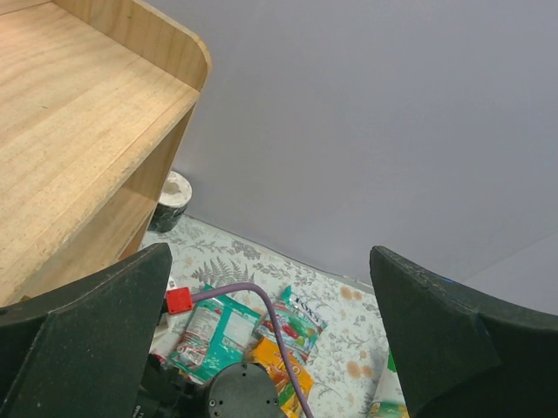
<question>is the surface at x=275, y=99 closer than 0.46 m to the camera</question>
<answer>Nope.</answer>
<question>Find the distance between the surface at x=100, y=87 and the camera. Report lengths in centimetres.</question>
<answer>Approximately 32.4 cm.</answer>
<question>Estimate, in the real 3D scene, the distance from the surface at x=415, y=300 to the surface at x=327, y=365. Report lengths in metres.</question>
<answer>Approximately 0.738 m.</answer>
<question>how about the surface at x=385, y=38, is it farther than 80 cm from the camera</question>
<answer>Nope.</answer>
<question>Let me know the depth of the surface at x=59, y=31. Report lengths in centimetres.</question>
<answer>Approximately 34.1 cm.</answer>
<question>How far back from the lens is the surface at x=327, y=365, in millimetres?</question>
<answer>Approximately 764 mm.</answer>
